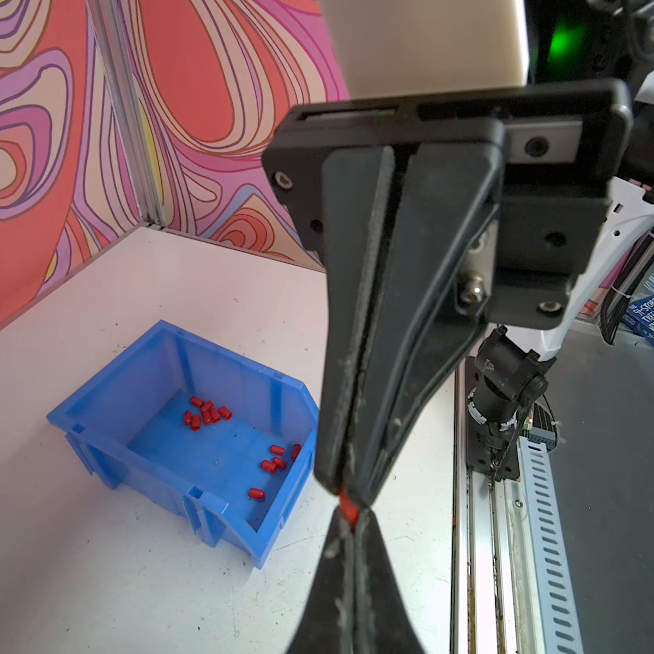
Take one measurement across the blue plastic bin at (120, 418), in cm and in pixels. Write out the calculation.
Actual span ~ 25.3 cm
Edge pixels: (92, 377), (302, 488)
Apparent span = sqrt((302 - 92)**2 + (488 - 377)**2) = 238 px
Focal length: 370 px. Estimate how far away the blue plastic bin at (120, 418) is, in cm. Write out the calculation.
Distance = focal length * actual span / apparent span = 370 * 25.3 / 238 = 39.3 cm
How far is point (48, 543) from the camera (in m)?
0.380
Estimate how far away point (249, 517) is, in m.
0.419
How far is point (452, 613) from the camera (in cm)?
38.3
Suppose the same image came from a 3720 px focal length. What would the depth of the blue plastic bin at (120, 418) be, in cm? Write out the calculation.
Distance = focal length * actual span / apparent span = 3720 * 25.3 / 238 = 395.4 cm
